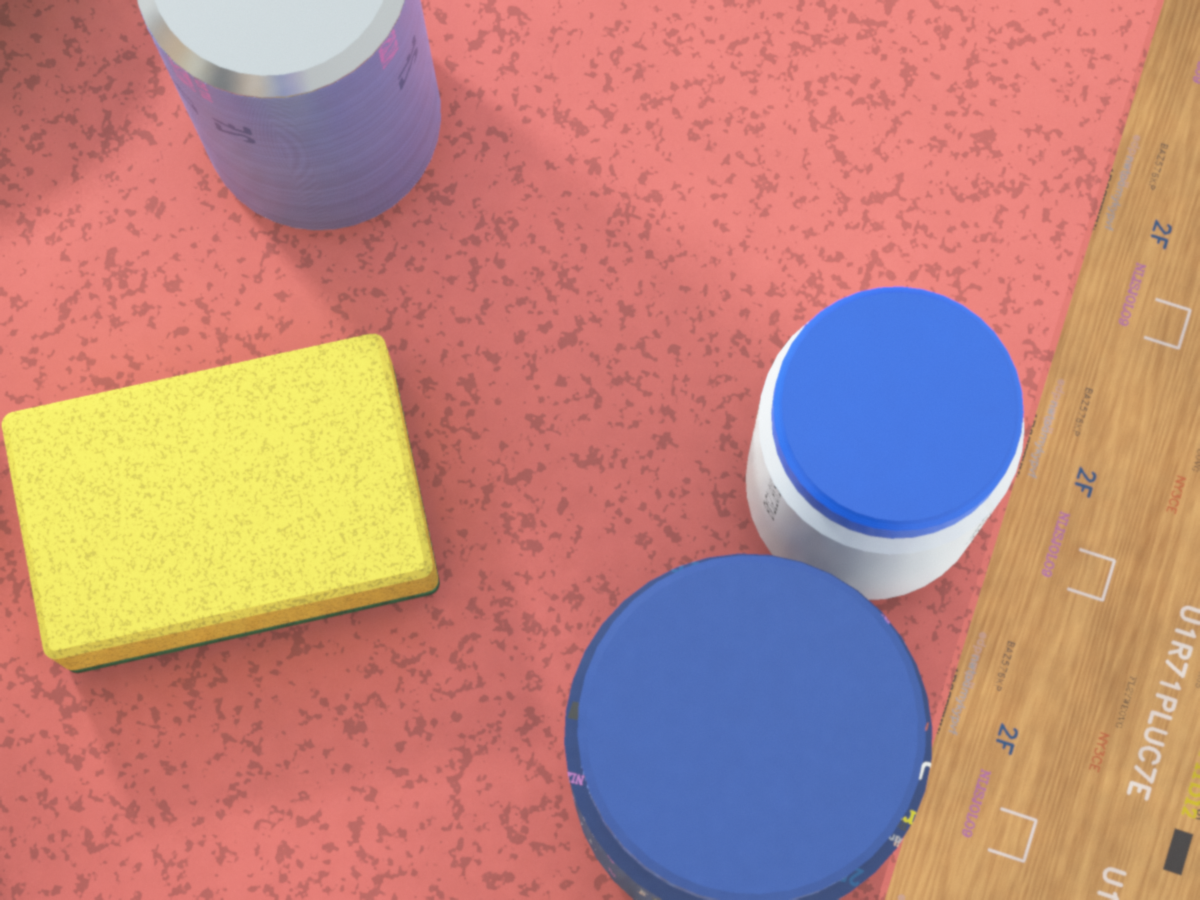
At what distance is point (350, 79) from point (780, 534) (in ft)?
0.528

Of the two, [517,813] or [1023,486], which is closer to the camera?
[517,813]

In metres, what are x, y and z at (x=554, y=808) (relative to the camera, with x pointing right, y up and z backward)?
(-0.012, -0.095, -0.751)

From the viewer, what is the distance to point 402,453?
73.8 centimetres

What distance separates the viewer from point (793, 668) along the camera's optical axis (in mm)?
640

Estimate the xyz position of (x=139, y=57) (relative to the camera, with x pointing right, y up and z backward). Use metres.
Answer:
(-0.129, 0.110, -0.794)

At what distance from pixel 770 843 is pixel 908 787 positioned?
0.110ft

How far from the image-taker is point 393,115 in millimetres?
718

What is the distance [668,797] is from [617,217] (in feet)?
0.678

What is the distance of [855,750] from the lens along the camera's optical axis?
636 mm

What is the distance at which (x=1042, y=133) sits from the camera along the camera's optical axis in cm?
78.8

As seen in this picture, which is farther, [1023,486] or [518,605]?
[1023,486]

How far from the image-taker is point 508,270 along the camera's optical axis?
0.781m

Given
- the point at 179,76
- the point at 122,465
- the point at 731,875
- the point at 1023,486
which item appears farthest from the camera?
the point at 1023,486

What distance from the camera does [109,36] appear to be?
79.6 cm

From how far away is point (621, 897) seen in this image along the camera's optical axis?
0.747 meters

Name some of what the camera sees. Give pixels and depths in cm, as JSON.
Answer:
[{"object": "jar", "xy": [746, 735], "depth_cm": 63.7}]

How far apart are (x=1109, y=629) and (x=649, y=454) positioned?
920mm
